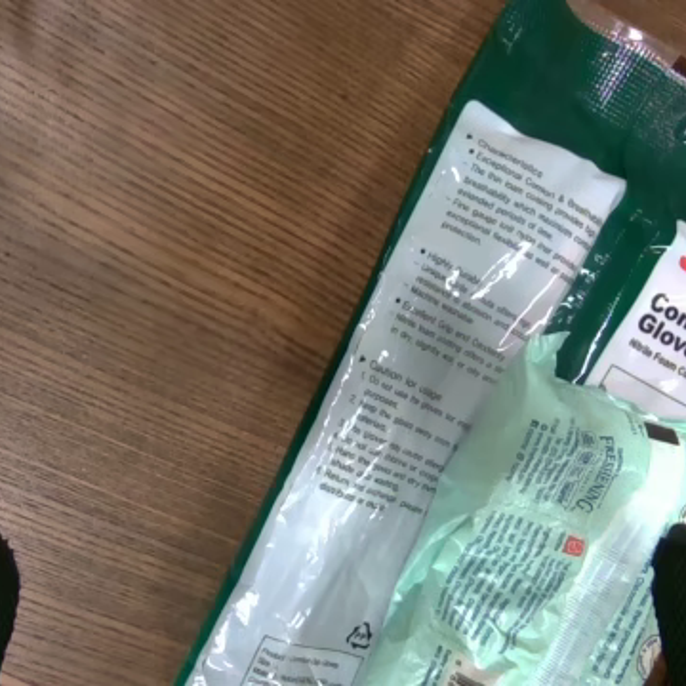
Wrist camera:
If the robot was trying to centre the green glove package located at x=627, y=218, did its aim overshoot to the right? no
When listing objects in order starting from the image's left edge, does the green glove package come before or after the gripper? after
Sweeping a ruler's edge bottom-to-top across the picture, which object does it meet first, the green glove package or the pale green packet located at x=572, y=475? the pale green packet
Does the right half of the photo contain less or more of the pale green packet located at x=572, y=475 than the left half? more
Sweeping your eyes across from the left edge, would the pale green packet located at x=572, y=475 be seen after or before the midpoint? after
